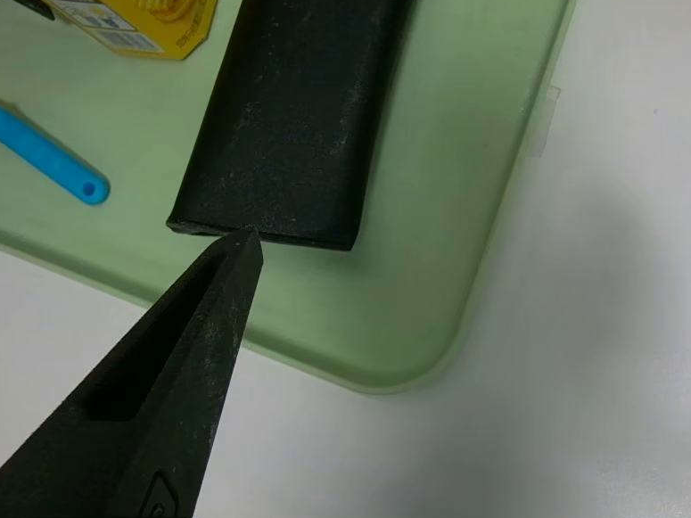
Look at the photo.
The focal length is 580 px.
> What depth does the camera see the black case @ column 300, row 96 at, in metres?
0.223 m, roughly.
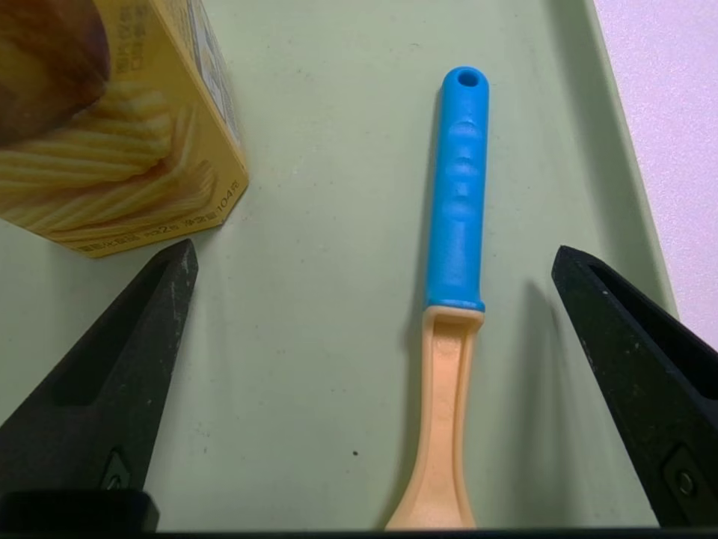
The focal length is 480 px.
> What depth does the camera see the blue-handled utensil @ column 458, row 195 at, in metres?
0.130 m, roughly.
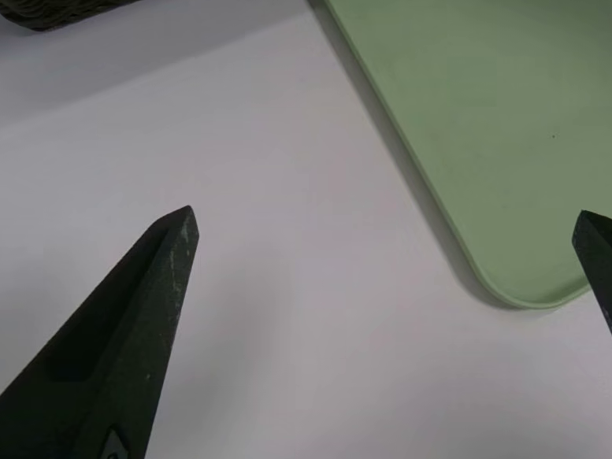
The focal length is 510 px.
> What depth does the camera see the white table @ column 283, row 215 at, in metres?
0.283 m, roughly.
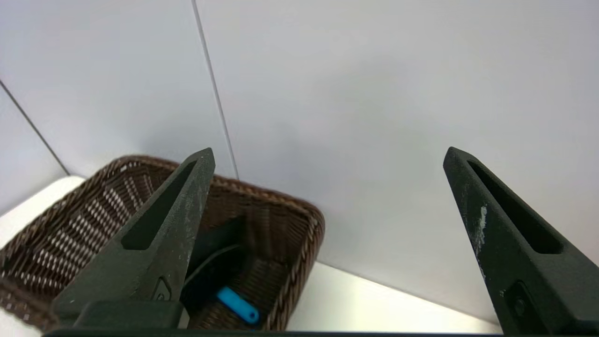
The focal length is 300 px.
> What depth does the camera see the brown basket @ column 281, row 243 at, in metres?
0.361 m, roughly.
